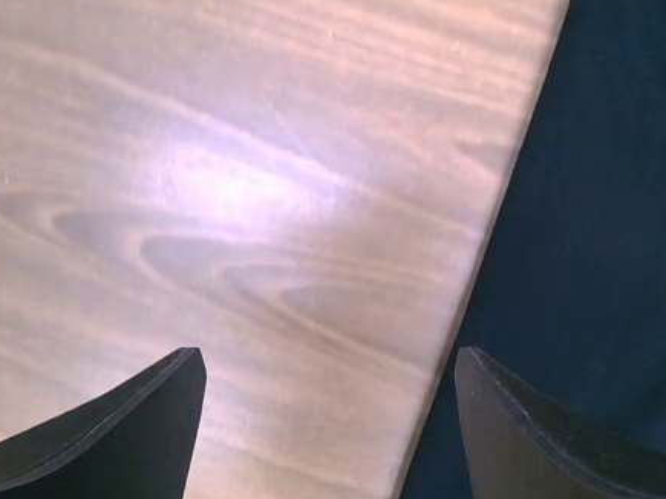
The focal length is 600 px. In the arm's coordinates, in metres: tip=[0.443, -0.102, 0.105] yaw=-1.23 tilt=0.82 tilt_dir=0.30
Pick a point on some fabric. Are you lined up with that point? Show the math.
Fabric: at (660, 273)
Going straight down, the gripper lands at: (328, 324)
Gap right in the picture ~ 0.130 m
Gap up in the picture ~ 0.020 m
Picture right, in the arm's axes = (cos(yaw), sin(yaw)) = (cos(-1.23), sin(-1.23)) = (0.334, -0.942)
Picture up, in the arm's axes = (-sin(yaw), cos(yaw)) = (0.942, 0.334)
Move = gap right * picture right + gap up * picture up = 0.130 * (0.334, -0.942) + 0.020 * (0.942, 0.334) = (0.062, -0.116) m
New position = tip + move = (0.443, -0.102) + (0.062, -0.116) = (0.505, -0.218) m
Length of the move = sqrt(0.062**2 + (-0.116)**2) = 0.132 m
Lined up (within 0.02 m)? 0.132 >= 0.02, so no
